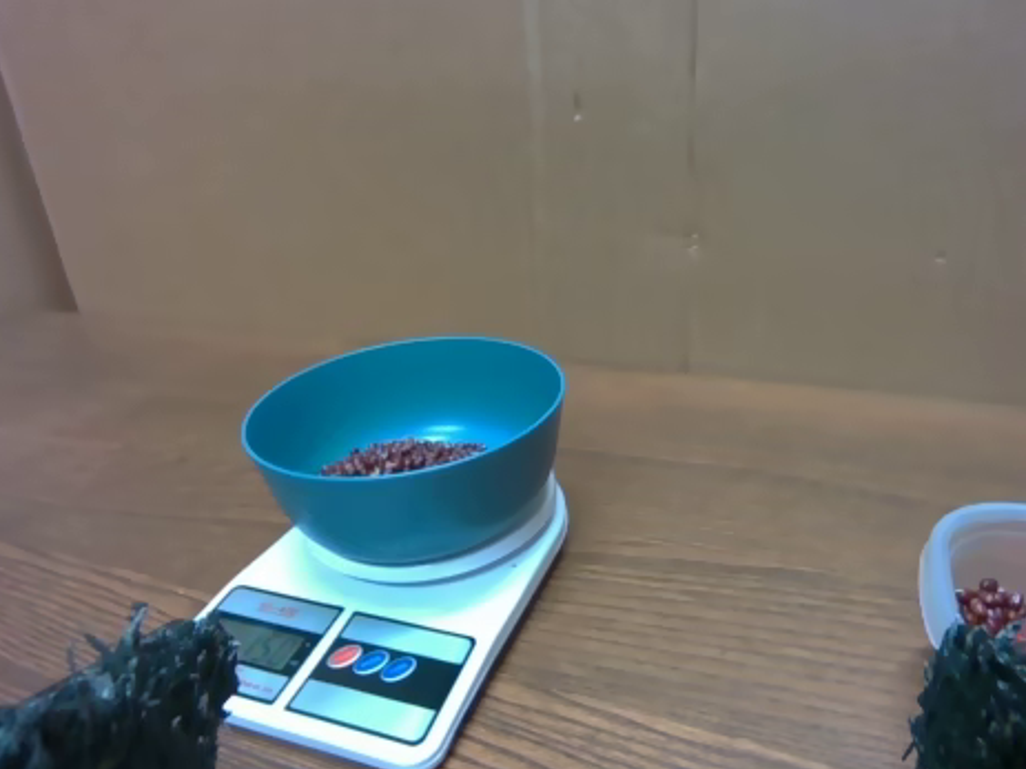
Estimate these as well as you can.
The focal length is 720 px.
- Width across the bowl seen at (431,388), please. Use a full sentence.
- Measured across, the bowl seen at (431,388) comes to 13.6 centimetres.
- Ranking the bowl seen at (431,388) and the white scale seen at (373,641) by distance from the camera, which comes out farther? Use a full sentence.
- Of the two, the bowl seen at (431,388) and the white scale seen at (373,641), the farther is the bowl.
